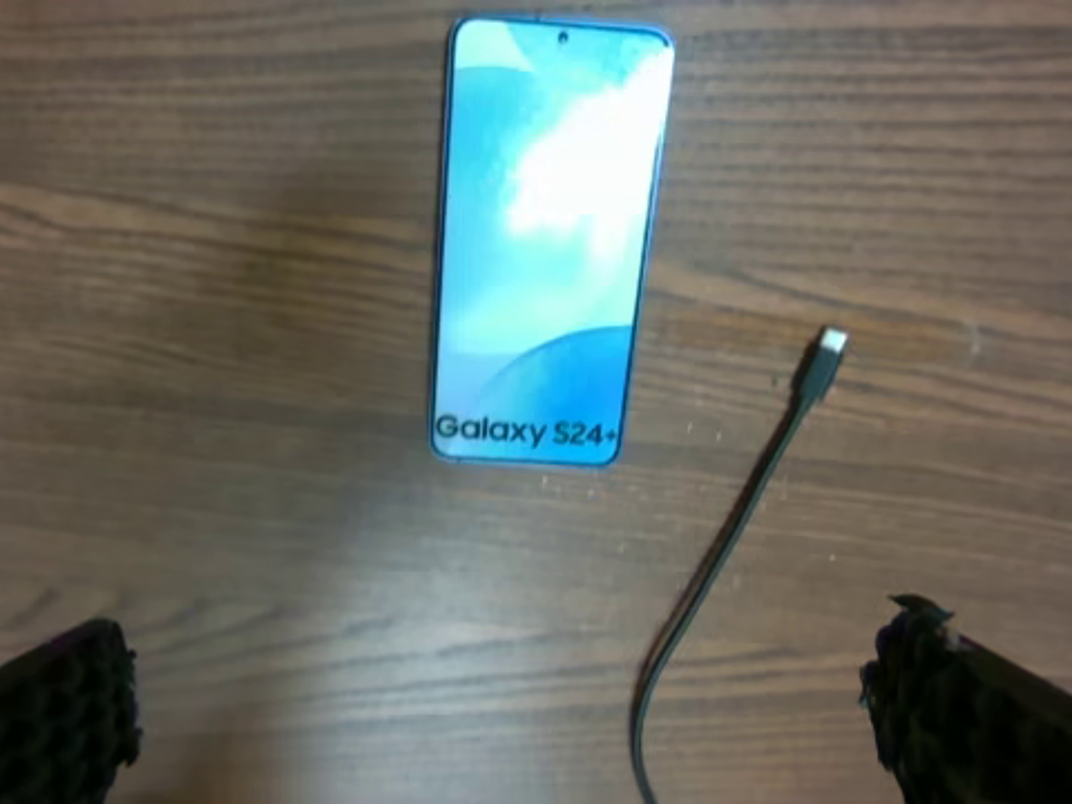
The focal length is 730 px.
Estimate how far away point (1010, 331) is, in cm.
28.6
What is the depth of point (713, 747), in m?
0.343
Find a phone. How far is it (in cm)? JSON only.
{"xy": [557, 85], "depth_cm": 24.5}
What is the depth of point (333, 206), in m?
0.262
